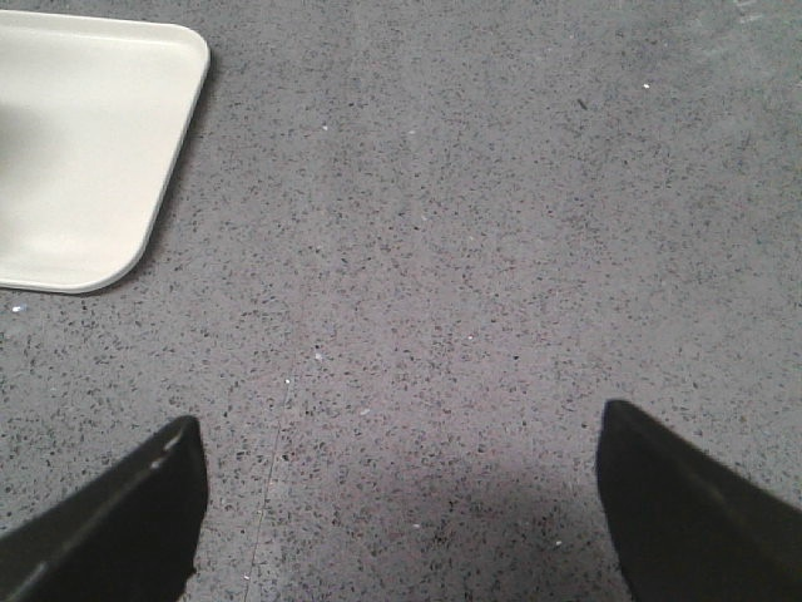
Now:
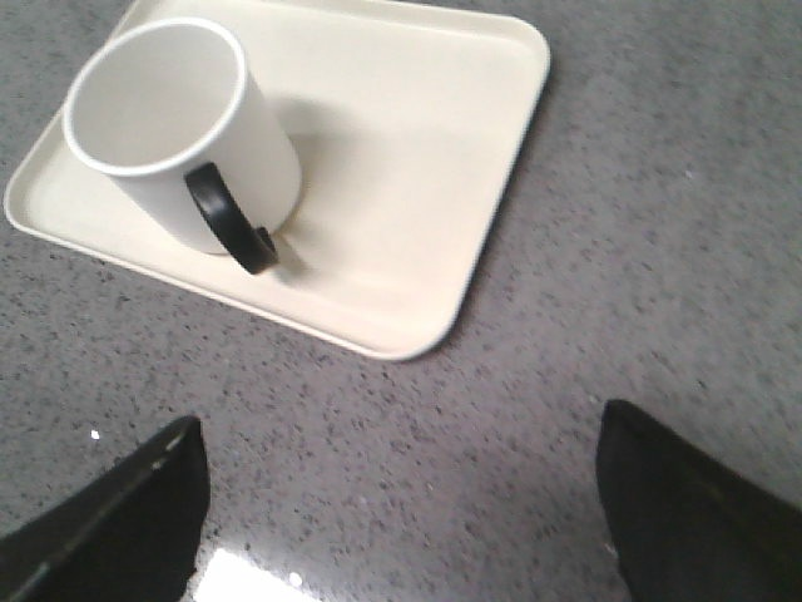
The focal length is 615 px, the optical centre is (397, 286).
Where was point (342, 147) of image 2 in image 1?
[26, 133]
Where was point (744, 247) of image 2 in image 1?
[367, 171]
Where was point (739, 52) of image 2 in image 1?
[352, 47]
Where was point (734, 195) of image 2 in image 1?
[357, 138]
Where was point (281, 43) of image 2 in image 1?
out of view
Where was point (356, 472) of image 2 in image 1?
[61, 389]
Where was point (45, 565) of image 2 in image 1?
on the gripper
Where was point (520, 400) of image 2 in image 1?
[209, 302]
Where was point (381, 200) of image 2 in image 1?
[69, 170]
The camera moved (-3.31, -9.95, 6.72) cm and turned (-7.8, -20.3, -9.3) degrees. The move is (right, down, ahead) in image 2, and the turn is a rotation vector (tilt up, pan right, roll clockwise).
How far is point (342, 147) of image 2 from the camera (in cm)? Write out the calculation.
In image 1: (26, 133)
Lens distortion: small
Corrected for the turn = (26, 133) rotated by (7.8, 20.3, 9.3) degrees = (301, 28)
Disparity in y = 28 - 147 = -119 px
Pixels from centre = 28 - 286 = -258 px
Depth = (focal length × move down - pixels from centre × move ahead) / disparity = (615 × (-9.95) - (-258) × 6.72) / (-119) = (-6119.25 - (-1733.76)) / (-119) = -4385.49 / (-119) = 36.9 cm
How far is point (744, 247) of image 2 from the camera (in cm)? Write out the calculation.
In image 1: (367, 171)
Lens distortion: small
Corrected for the turn = (367, 171) rotated by (7.8, 20.3, 9.3) degrees = (622, 87)
Disparity in y = 87 - 247 = -160 px
Pixels from centre = 87 - 286 = -199 px
Depth = (focal length × move down - pixels from centre × move ahead) / disparity = (615 × (-9.95) - (-199) × 6.72) / (-160) = (-6119.25 - (-1337.28)) / (-160) = -4781.97 / (-160) = 29.9 cm
